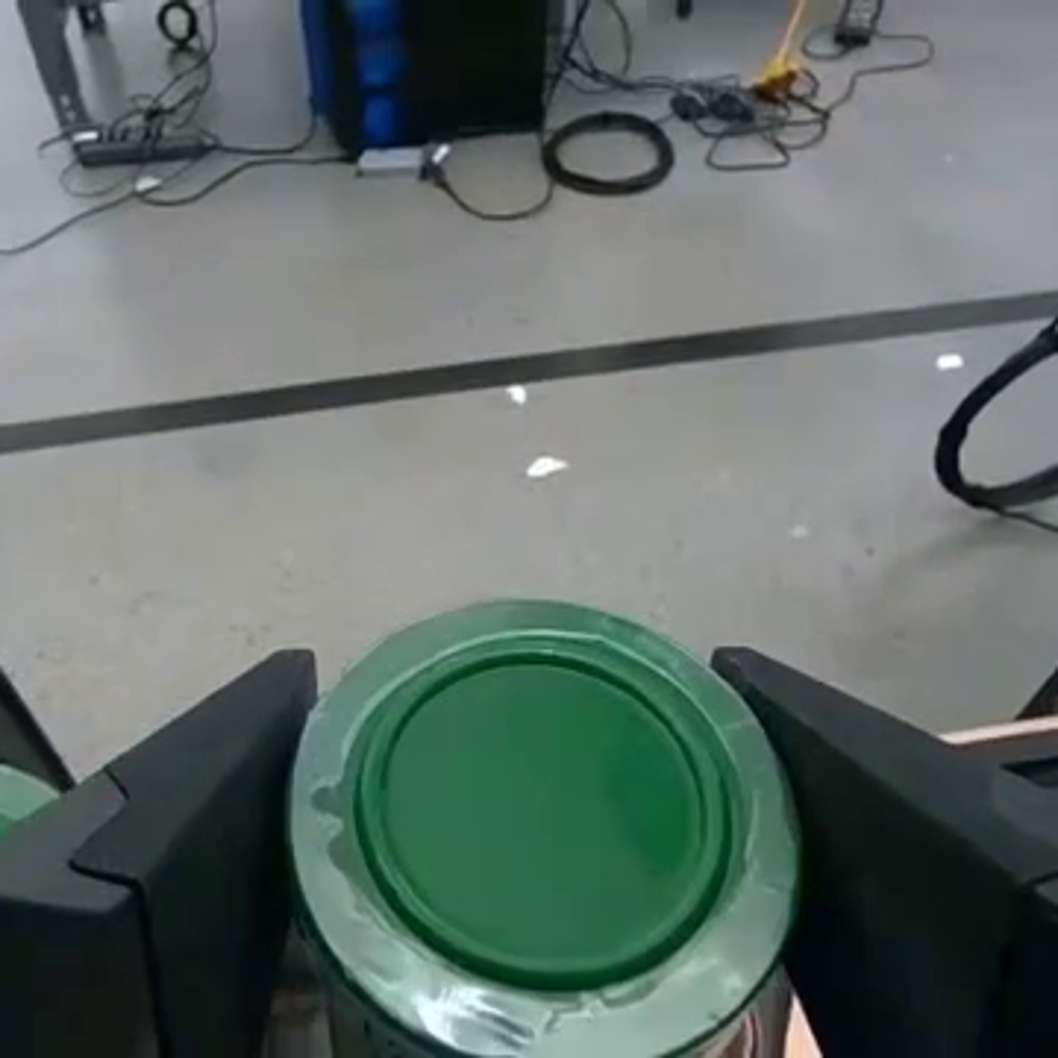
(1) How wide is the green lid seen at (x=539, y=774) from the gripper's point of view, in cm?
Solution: 3.1
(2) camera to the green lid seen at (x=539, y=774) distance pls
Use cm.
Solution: 8.4
